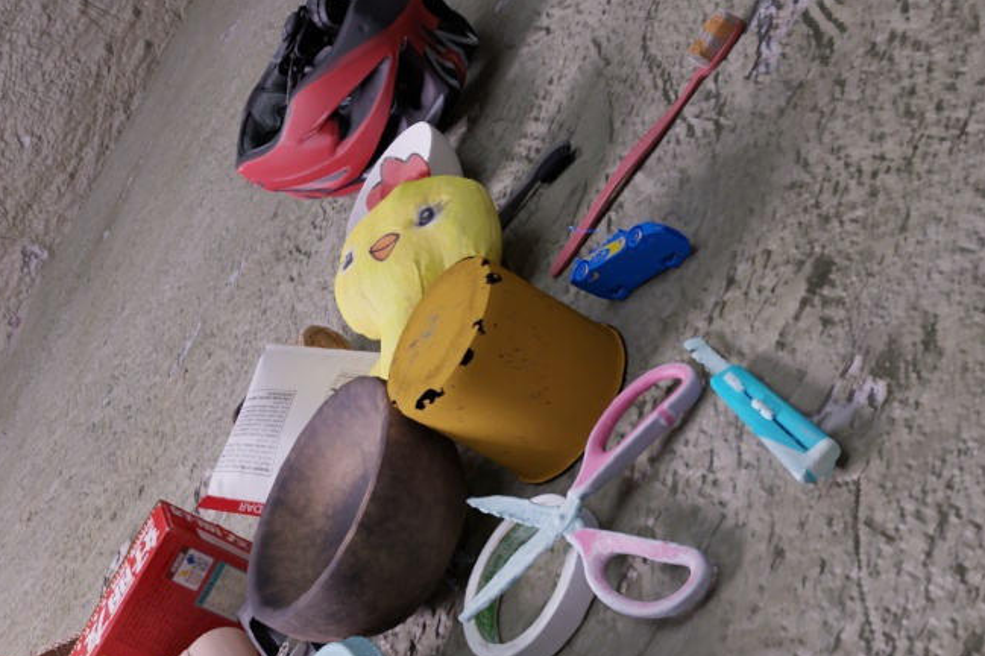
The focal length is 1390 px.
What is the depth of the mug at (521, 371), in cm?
78.1
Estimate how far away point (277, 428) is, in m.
0.948
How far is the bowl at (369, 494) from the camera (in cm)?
83.2
